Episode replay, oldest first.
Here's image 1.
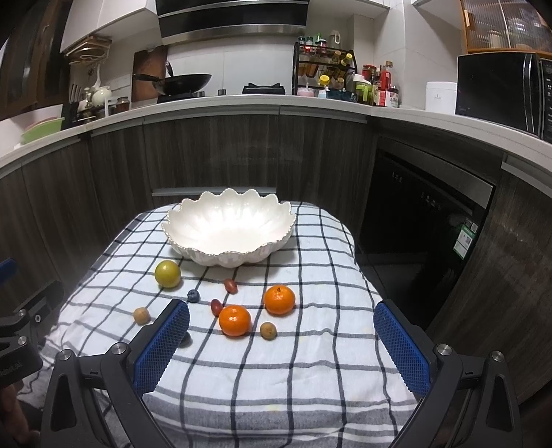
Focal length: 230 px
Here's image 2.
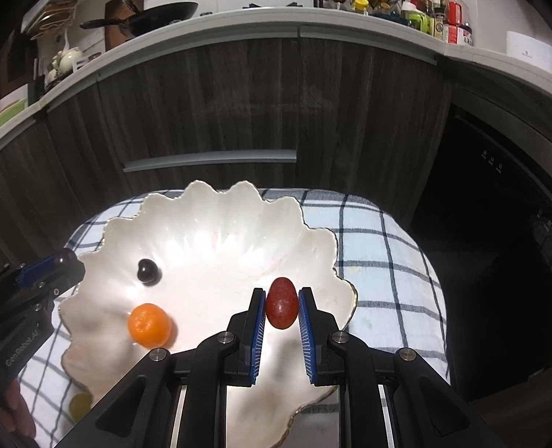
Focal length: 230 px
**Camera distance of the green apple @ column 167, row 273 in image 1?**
0.338 m.

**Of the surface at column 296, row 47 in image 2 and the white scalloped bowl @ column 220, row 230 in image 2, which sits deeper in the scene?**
The surface at column 296, row 47 in image 2.

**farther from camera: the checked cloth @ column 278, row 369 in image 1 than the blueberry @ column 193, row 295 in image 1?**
No.

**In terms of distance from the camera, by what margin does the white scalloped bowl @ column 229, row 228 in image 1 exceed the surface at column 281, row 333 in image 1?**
0.256 m.

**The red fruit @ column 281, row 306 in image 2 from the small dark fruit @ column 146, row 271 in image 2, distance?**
0.190 m.

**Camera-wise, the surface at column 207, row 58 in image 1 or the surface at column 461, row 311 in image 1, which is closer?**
The surface at column 461, row 311 in image 1.

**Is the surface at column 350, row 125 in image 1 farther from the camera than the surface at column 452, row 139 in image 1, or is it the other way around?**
The surface at column 350, row 125 in image 1.

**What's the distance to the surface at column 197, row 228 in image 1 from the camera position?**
0.519 m.

